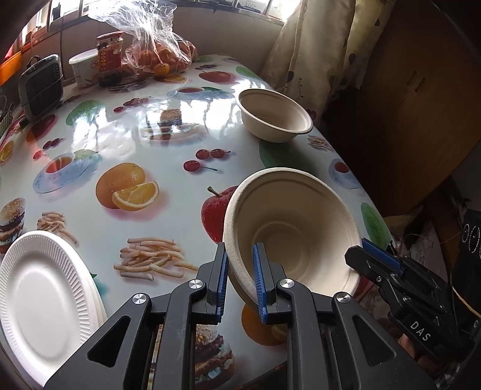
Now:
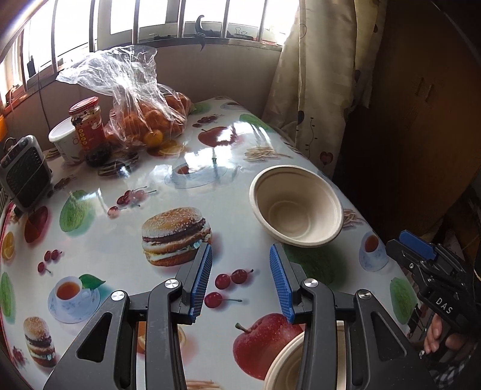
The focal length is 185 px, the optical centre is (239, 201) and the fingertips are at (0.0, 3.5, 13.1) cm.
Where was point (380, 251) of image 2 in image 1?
[350, 176]
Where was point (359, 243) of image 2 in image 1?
[329, 162]
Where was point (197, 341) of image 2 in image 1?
[167, 196]
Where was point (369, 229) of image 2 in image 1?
[341, 159]
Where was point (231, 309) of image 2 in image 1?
[207, 175]
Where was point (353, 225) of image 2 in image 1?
[324, 148]
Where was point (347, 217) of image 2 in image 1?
[319, 142]
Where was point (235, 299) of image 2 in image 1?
[211, 168]
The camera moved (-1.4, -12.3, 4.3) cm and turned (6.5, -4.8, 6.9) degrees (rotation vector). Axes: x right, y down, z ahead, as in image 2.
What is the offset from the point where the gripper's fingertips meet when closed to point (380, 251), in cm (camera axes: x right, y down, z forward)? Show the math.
Match in image 1: (350, 176)
Lens distortion: too large to triangulate
Depth ≈ 23.9 cm
Right of the camera ≈ 24.0 cm
Down from the camera ≈ 8.5 cm
From the fingertips = (right, down, depth) − fingertips = (24.0, 8.5, 23.9) − (0.0, 3.5, 13.1) = (24.0, 5.0, 10.8) cm
Between the fingers? no
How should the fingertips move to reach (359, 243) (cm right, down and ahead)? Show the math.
Match in image 1: (329, 162)
Lens distortion: too large to triangulate
Depth ≈ 24.5 cm
Right of the camera ≈ 19.2 cm
Down from the camera ≈ 6.7 cm
From the fingertips = (right, down, depth) − fingertips = (19.2, 6.7, 24.5) − (0.0, 3.5, 13.1) = (19.2, 3.2, 11.4) cm
Between the fingers? no
